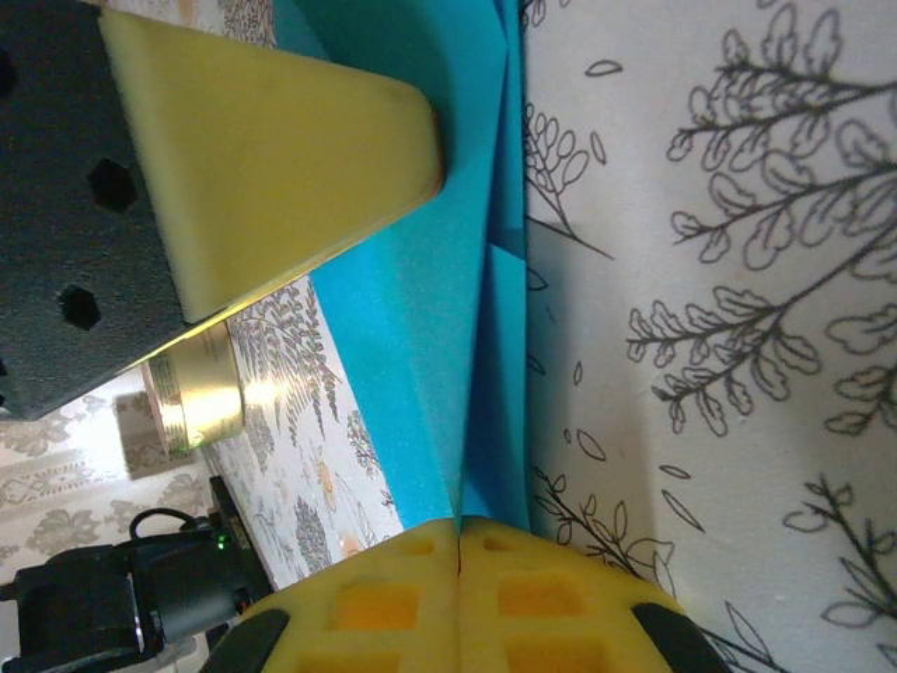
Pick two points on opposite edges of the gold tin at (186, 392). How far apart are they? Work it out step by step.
Physical size ≈ 4.5 cm
Opposite edges: (151, 405), (236, 376)
Size in the image = √((236 - 151)² + (405 - 376)²) = 90 px
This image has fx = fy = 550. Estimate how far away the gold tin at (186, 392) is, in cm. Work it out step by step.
Depth = focal length × physical size / size in the image = 550 × 4.5 / 90 = 27.5 cm
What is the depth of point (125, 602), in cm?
36.5
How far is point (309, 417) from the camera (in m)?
0.189
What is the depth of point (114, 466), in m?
0.655
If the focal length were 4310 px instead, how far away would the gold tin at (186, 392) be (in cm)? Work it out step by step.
Depth = focal length × physical size / size in the image = 4310 × 4.5 / 90 = 215.5 cm
